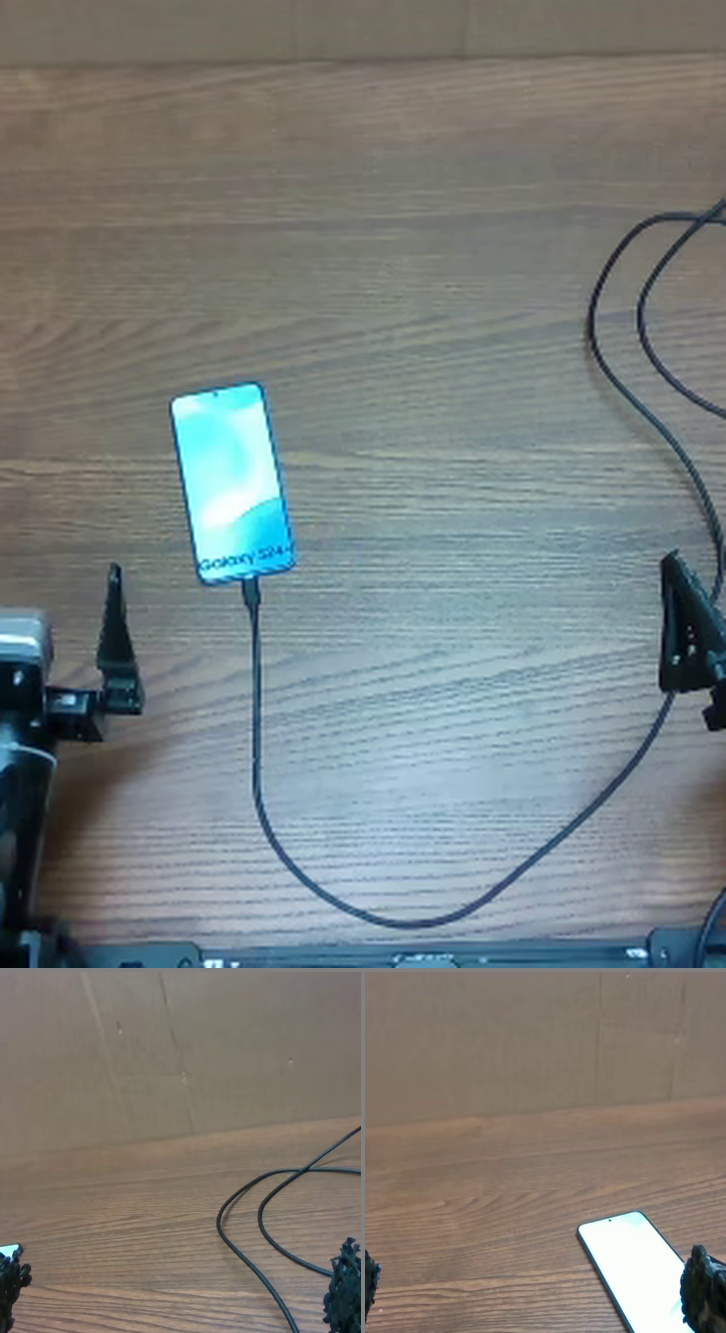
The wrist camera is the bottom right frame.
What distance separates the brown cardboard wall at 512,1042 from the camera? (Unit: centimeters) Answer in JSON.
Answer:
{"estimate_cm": 57}
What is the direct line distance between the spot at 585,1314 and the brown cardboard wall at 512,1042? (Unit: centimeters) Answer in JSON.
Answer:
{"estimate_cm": 45}
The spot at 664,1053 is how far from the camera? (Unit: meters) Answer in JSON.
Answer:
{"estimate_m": 0.60}
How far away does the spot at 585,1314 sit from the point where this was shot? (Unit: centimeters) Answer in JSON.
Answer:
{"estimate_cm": 26}
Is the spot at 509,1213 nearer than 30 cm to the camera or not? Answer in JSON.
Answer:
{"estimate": false}
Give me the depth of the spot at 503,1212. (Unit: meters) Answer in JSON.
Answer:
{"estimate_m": 0.38}
